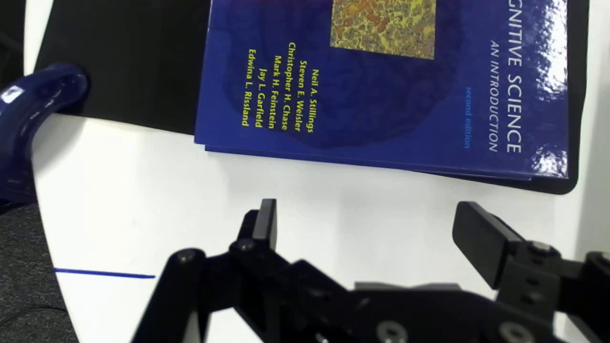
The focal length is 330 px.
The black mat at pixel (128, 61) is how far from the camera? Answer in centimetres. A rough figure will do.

24 centimetres

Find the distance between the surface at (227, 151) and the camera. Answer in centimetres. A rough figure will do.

23 centimetres

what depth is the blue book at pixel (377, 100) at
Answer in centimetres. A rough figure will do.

22 centimetres

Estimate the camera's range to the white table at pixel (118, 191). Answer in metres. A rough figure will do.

0.23 metres

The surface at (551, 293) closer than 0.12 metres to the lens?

yes

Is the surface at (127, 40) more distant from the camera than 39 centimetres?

no

